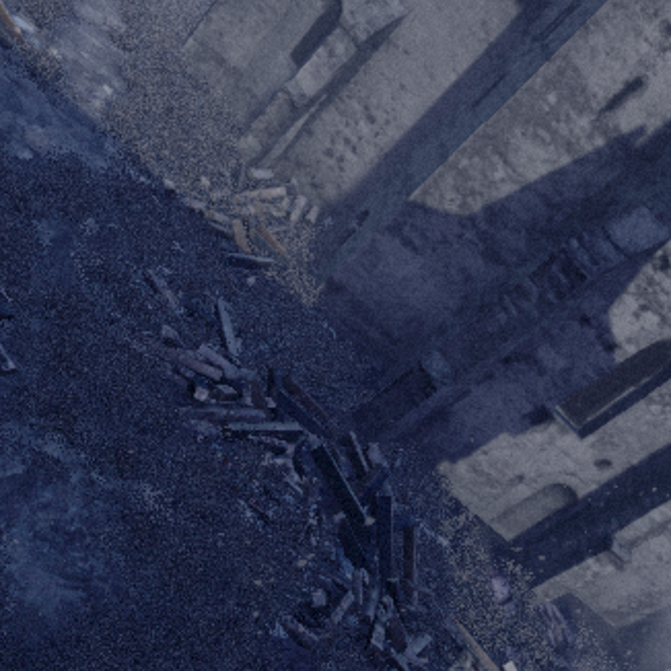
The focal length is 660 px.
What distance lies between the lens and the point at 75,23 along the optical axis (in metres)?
15.3

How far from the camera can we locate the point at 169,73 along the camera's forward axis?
1646cm

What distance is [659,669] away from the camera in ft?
45.5

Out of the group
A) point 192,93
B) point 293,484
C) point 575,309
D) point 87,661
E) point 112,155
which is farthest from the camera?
point 192,93

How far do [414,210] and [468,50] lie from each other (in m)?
4.92

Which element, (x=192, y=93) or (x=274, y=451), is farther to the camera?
(x=192, y=93)

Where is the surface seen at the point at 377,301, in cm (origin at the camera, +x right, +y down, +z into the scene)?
(92, -63, 1424)

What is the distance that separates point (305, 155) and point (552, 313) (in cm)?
875

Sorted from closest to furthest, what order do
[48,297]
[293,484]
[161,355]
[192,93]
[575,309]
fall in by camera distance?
[48,297] → [161,355] → [293,484] → [575,309] → [192,93]

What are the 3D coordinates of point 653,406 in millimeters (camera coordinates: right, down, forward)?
(6024, 1395, 12189)

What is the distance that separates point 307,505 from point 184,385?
2.54 metres

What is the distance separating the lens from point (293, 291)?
1345cm

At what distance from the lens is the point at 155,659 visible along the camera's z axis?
6166 mm

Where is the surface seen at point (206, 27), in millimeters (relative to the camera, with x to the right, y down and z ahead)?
(-3181, -7521, 17834)

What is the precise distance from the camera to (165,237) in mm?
11269

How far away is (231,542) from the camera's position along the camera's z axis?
311 inches

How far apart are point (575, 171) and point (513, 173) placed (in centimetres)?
114

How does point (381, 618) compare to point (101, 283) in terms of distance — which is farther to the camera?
point (101, 283)

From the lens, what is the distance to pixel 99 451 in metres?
7.41

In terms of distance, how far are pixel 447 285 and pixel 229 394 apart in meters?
6.23

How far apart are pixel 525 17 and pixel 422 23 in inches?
88.4

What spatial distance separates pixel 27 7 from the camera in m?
13.7

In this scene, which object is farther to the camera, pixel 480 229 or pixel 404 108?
pixel 404 108
